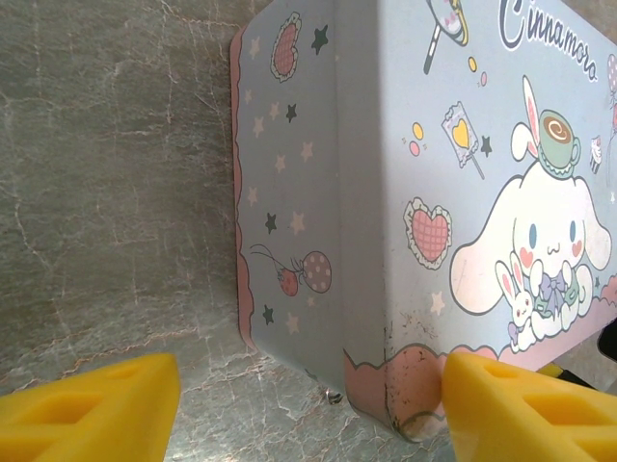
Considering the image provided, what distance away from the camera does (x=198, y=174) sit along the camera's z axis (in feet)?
0.432

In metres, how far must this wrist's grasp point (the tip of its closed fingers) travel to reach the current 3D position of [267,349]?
0.035

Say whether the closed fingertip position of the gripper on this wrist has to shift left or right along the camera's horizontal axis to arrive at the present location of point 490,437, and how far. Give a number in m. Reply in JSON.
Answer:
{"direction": "right", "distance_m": 0.034}

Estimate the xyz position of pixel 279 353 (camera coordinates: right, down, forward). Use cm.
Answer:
(-0.8, 3.8, 11.8)

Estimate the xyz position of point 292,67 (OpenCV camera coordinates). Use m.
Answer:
(-0.003, -0.045, 0.104)

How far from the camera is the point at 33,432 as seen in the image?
5.9cm

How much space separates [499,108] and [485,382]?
0.250ft

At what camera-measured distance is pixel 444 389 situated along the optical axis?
0.093m

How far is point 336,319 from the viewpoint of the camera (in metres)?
0.093

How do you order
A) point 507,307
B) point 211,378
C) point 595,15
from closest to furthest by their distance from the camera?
point 507,307, point 211,378, point 595,15

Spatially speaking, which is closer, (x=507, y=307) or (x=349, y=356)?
(x=349, y=356)

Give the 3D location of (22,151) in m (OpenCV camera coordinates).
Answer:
(-0.076, -0.022, 0.102)

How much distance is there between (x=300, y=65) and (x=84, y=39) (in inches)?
2.58

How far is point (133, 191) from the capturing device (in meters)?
0.119

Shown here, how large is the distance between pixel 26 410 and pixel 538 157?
14.9 cm

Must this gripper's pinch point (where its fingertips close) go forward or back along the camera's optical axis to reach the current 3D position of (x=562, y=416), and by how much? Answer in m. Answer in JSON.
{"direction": "back", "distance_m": 0.023}

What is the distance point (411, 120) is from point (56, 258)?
102 millimetres

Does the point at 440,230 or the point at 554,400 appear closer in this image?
the point at 554,400

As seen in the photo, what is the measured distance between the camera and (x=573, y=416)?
2.72 inches

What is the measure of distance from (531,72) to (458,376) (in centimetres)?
9.8

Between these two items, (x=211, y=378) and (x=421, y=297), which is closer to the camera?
(x=421, y=297)

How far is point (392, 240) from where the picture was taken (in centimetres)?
8.1

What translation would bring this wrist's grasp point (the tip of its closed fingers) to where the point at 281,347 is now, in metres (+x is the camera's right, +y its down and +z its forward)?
(-0.008, 0.001, 0.023)

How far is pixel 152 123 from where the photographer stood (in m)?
0.122

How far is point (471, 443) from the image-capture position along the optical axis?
0.258 ft

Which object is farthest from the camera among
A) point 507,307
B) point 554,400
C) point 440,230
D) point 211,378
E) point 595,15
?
point 595,15
